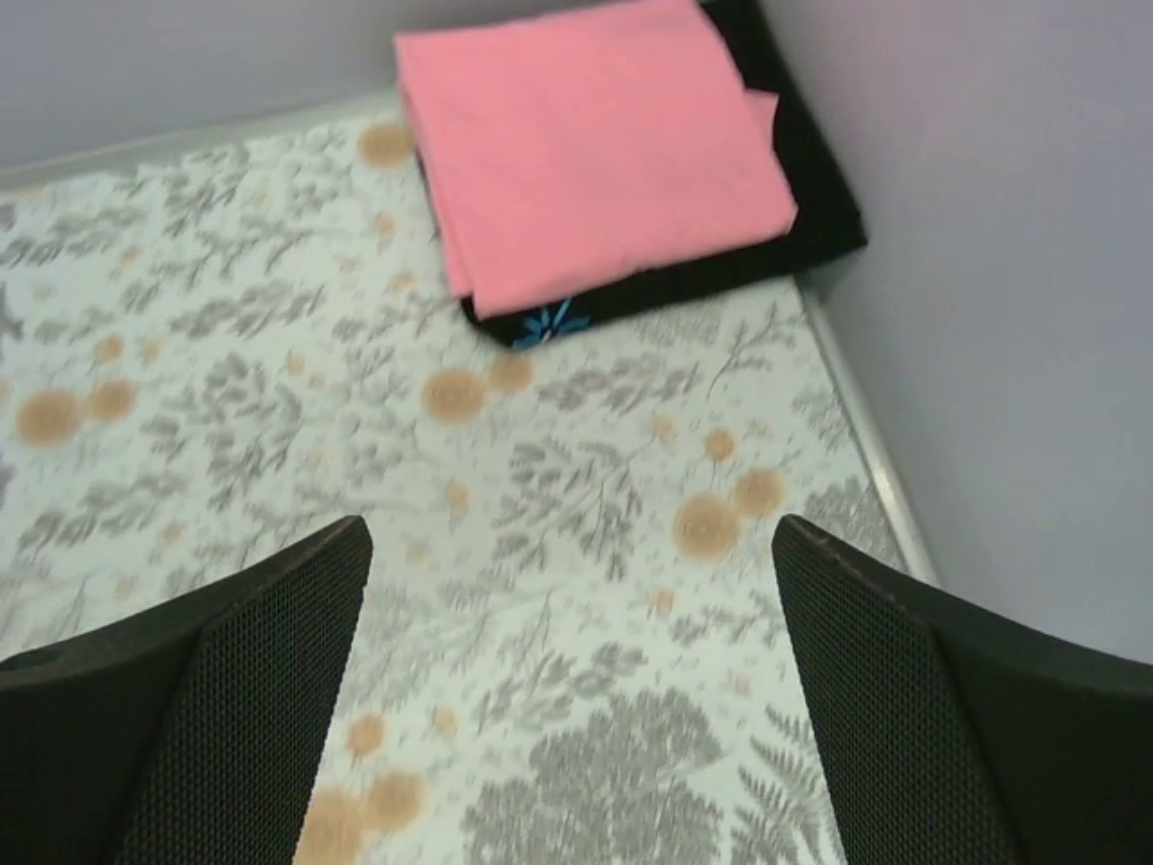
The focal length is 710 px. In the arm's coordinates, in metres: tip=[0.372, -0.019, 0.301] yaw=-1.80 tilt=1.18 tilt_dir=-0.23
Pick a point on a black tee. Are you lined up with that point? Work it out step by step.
Black tee: at (820, 226)
Where the gripper would land if lowered straight down: (575, 619)
Offset right in the image ≈ 0.159 m
Offset up in the image ≈ 0.248 m
Image right, in the arm's axes = (cos(yaw), sin(yaw)) = (cos(-1.80), sin(-1.80)) = (-0.227, -0.974)
Image up, in the arm's axes = (-sin(yaw), cos(yaw)) = (0.974, -0.227)
Move = offset right × image right + offset up × image up = 0.159 × (-0.227, -0.974) + 0.248 × (0.974, -0.227) = (0.205, -0.211) m
Goal = tip + move = (0.372, -0.019) + (0.205, -0.211) = (0.577, -0.230) m
Distance to move = √(0.205² + (-0.211)²) = 0.294 m
Lined up (within 0.02 m)? 0.294 ≥ 0.02, so no
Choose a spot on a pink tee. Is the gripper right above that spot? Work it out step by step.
Pink tee: at (586, 145)
Where the gripper would land if lowered straight down: (575, 619)
Offset right in the image ≈ 0.005 m
Offset up in the image ≈ 0.298 m
Image right, in the arm's axes = (cos(yaw), sin(yaw)) = (cos(-1.80), sin(-1.80)) = (-0.227, -0.974)
Image up, in the arm's axes = (-sin(yaw), cos(yaw)) = (0.974, -0.227)
Move = offset right × image right + offset up × image up = 0.005 × (-0.227, -0.974) + 0.298 × (0.974, -0.227) = (0.289, -0.073) m
Goal = tip + move = (0.372, -0.019) + (0.289, -0.073) = (0.661, -0.092) m
Distance to move = √(0.289² + (-0.073)²) = 0.298 m
Lined up (within 0.02 m)? 0.298 ≥ 0.02, so no
